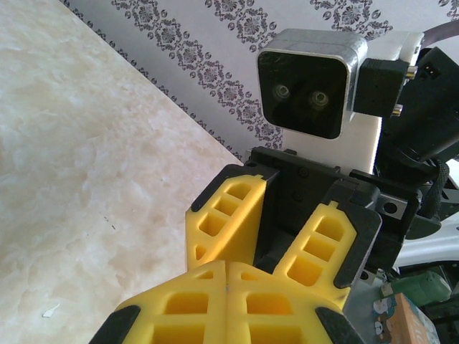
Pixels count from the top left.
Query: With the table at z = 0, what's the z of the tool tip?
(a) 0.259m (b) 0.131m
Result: (a) 0.259m
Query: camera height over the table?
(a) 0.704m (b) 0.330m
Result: (b) 0.330m
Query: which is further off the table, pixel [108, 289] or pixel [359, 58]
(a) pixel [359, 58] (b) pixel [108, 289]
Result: (a) pixel [359, 58]
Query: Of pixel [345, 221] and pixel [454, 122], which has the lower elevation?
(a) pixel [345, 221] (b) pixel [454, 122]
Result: (a) pixel [345, 221]
